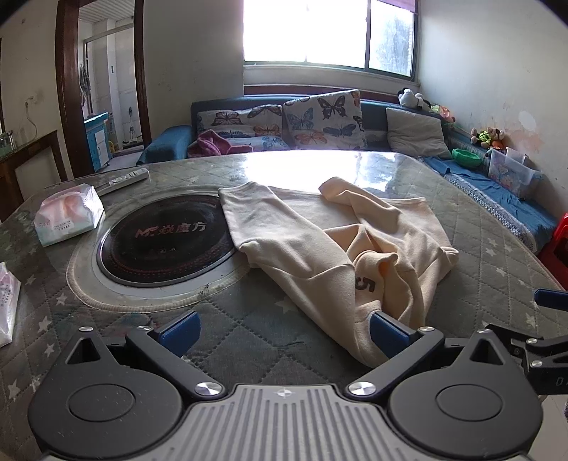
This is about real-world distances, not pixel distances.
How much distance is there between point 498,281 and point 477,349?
0.308m

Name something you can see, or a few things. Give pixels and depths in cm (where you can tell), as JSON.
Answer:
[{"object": "round cooker", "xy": [163, 241], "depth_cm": 34.3}, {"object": "tabletop", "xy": [248, 336], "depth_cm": 22.8}, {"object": "window", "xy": [327, 32]}]

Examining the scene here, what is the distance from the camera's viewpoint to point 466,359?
65mm

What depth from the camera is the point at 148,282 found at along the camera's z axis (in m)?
0.277

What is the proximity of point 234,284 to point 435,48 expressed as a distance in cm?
331.0

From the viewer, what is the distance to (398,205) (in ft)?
1.409

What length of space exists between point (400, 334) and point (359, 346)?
106mm

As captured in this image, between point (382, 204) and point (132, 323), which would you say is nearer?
point (132, 323)

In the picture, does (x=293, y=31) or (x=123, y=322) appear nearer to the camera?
(x=123, y=322)

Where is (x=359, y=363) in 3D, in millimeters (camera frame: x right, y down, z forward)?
(63, 97, 204)

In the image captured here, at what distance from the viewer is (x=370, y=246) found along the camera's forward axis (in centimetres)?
29.8

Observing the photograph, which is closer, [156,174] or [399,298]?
[399,298]

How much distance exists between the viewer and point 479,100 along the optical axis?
65.06 inches

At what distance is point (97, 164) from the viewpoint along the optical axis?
95.86 inches

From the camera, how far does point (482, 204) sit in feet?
4.138

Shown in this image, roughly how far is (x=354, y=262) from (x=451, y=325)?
0.420ft

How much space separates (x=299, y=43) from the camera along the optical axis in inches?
84.69

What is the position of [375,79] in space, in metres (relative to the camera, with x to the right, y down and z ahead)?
(0.993, -1.890, 2.372)
